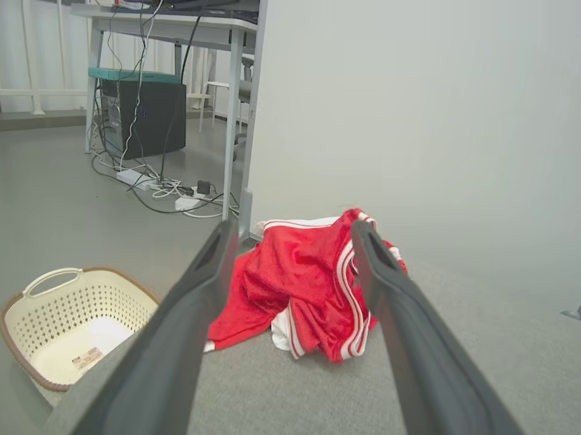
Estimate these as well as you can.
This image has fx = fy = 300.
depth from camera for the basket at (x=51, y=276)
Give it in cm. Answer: 67.2 cm
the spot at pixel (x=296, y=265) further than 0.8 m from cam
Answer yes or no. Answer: no
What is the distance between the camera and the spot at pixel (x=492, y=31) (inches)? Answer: 23.2 in
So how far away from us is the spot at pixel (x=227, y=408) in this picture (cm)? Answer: 26.4 cm
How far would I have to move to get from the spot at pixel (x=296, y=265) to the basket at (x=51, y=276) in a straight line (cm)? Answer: 63.2 cm
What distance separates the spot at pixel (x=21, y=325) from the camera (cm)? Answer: 63.1 cm
